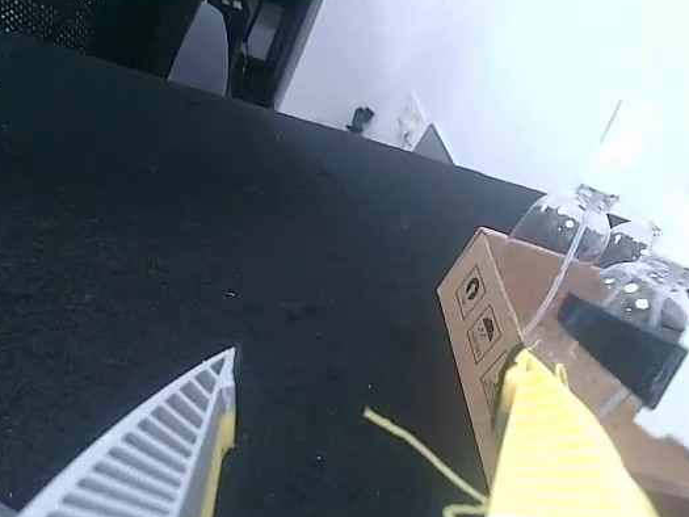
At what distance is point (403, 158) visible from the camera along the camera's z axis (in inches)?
20.06

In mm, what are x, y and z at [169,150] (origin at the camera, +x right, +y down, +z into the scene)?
(-113, -70, 381)

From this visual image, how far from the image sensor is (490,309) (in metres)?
0.319

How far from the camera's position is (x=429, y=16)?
1579 mm

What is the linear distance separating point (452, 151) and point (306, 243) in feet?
3.700

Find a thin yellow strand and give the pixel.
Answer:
[420,446]

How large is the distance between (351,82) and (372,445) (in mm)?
1608

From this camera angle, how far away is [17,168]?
12.26 inches

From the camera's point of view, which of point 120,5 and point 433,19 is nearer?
point 120,5

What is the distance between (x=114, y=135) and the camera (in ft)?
1.209

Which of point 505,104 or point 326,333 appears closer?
point 326,333

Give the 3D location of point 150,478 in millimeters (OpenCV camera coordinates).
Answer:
(-28, 31, 84)

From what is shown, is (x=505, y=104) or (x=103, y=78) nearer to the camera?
(x=103, y=78)

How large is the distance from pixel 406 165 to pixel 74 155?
0.263 m

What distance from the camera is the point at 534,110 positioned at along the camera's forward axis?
1187 mm

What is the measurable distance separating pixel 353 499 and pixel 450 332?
0.135 metres

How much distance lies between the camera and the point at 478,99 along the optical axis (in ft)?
4.460

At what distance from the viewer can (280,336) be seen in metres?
0.297
